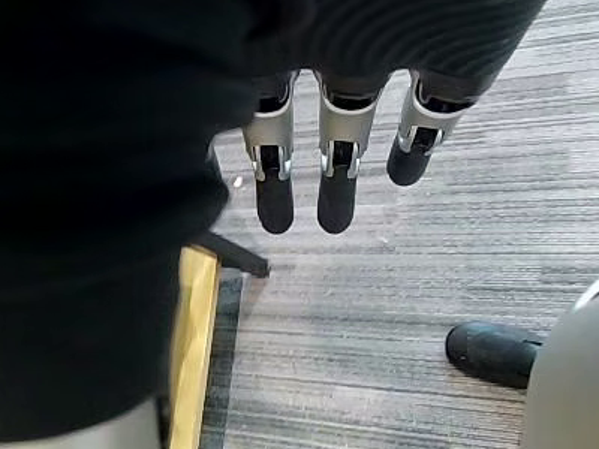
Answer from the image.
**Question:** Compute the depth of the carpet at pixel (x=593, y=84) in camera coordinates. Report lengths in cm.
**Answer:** 54.6

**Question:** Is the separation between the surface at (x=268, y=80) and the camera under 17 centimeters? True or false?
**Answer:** True

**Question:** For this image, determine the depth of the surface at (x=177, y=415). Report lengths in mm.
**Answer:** 525

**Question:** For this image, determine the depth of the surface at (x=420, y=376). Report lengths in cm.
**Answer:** 53.3

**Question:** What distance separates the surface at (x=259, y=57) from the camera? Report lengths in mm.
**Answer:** 62

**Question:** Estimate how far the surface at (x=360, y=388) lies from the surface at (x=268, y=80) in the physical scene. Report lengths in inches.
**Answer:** 20.9

